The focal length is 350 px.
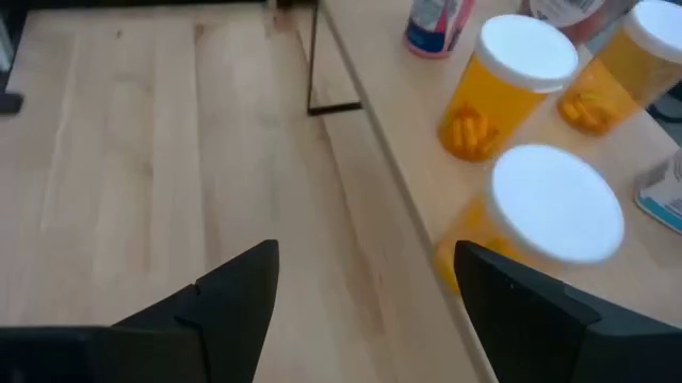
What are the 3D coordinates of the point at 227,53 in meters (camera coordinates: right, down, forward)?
(-0.138, -0.176, 0.431)

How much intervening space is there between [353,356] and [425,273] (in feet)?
0.32

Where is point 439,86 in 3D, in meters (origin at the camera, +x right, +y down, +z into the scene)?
(0.067, -0.071, 0.228)

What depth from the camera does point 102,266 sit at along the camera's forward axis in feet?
0.95

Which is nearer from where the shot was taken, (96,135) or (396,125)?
(396,125)

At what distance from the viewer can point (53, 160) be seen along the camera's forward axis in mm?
332

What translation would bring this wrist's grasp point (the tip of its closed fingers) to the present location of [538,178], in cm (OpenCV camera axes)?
(6.0, -2.4, 1.2)

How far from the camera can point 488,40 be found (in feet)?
0.50

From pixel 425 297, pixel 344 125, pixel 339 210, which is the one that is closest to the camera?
pixel 425 297

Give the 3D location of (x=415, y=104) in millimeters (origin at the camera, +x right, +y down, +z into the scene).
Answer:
(49, -56, 217)

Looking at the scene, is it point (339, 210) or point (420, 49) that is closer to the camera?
point (420, 49)

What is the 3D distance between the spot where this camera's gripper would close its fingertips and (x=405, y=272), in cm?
21.8

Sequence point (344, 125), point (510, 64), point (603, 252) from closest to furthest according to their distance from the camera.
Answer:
point (603, 252)
point (510, 64)
point (344, 125)

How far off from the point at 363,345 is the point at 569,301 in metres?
0.24

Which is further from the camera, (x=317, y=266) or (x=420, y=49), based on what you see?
(x=317, y=266)

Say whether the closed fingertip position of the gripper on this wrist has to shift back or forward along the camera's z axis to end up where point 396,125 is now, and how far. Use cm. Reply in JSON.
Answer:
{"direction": "forward", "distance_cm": 9.8}

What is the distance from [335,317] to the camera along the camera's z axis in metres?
0.29

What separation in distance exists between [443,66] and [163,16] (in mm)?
398

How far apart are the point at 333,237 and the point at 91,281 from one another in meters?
0.20

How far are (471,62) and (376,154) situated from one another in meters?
0.21

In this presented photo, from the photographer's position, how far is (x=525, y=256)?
0.11m

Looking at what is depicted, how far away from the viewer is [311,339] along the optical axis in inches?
10.94

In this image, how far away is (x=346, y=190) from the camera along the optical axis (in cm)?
35.1

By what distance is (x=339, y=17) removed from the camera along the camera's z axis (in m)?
0.25

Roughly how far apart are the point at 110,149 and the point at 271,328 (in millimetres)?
242

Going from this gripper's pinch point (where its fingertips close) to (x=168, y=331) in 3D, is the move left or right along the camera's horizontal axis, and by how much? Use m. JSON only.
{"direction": "left", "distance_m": 0.037}

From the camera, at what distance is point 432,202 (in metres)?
0.18
